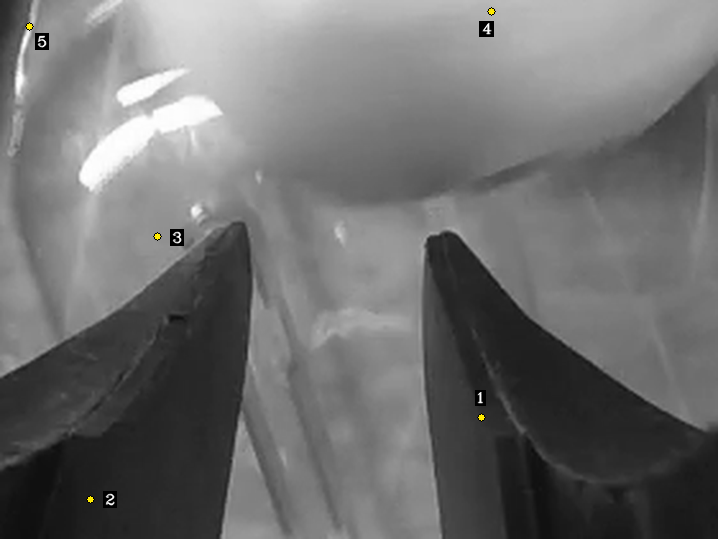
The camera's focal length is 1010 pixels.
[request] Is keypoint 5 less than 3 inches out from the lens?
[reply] nope
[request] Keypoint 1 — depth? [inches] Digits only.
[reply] 3.3
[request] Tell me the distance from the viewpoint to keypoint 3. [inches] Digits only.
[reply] 7.9
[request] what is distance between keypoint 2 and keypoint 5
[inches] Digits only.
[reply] 5.1
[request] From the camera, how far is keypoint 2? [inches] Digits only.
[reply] 3.0
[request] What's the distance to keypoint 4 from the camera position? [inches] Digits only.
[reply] 4.2
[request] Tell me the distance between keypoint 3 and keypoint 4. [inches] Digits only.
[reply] 4.4
